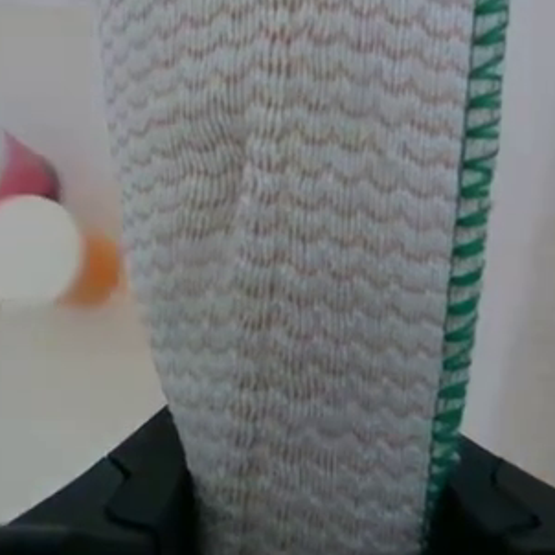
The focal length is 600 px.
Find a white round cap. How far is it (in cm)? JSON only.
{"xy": [30, 241], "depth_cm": 25.1}
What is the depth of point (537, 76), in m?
0.291
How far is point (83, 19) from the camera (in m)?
0.320
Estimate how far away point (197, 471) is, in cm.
7.4
